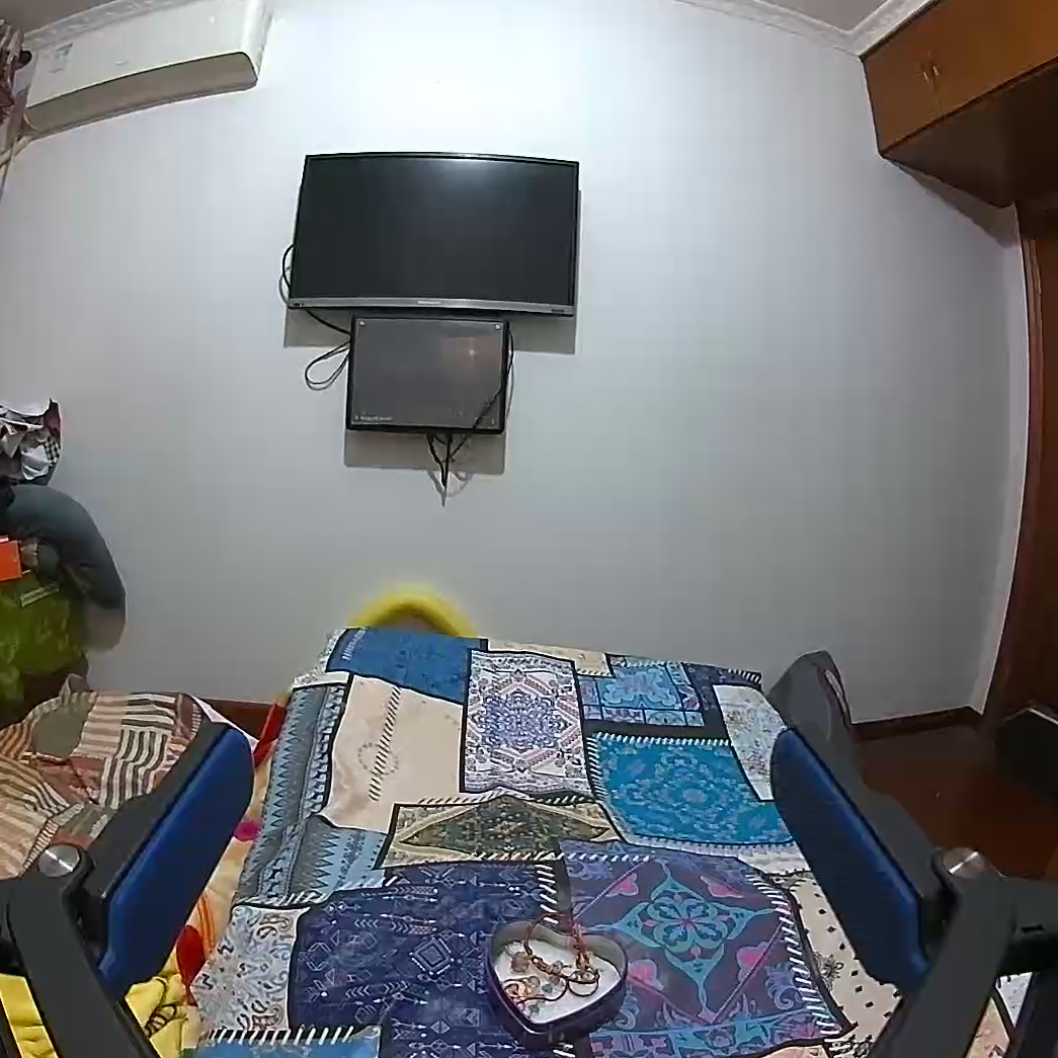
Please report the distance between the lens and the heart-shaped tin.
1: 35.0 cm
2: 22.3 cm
1
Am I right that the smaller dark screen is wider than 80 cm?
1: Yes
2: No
2
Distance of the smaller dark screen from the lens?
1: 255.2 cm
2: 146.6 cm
2
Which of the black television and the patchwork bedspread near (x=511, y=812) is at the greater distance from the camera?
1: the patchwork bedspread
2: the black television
2
